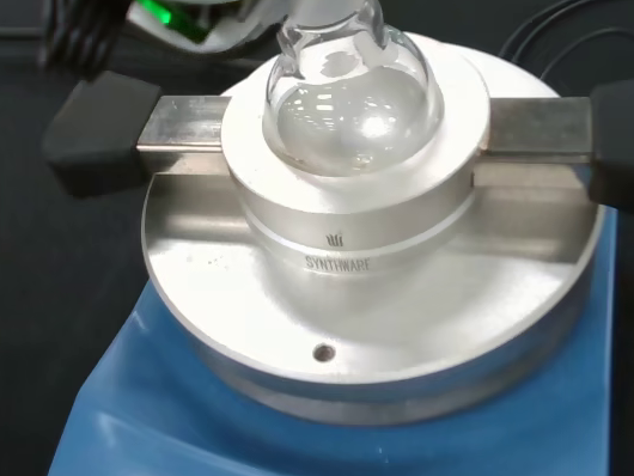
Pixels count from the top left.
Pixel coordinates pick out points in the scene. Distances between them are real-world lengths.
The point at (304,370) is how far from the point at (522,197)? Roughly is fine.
~9 cm
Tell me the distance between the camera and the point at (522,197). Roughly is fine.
~23 cm
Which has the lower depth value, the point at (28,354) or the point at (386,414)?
The point at (386,414)
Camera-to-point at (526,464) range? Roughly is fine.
~21 cm
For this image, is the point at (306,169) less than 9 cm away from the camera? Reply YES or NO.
NO
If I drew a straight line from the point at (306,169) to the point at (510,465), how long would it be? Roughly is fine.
~10 cm
